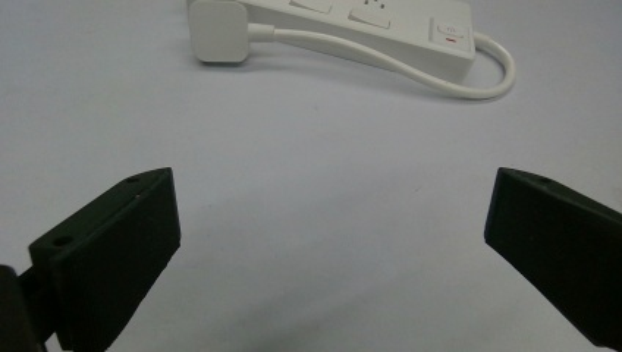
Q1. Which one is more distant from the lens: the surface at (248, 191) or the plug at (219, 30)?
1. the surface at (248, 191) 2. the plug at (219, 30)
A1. 2

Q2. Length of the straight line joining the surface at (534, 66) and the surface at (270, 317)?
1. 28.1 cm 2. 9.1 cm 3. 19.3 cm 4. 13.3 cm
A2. 1

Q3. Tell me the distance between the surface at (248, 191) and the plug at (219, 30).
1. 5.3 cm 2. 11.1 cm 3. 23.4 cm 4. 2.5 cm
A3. 2

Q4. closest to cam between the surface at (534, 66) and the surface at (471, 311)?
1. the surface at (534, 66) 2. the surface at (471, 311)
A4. 2

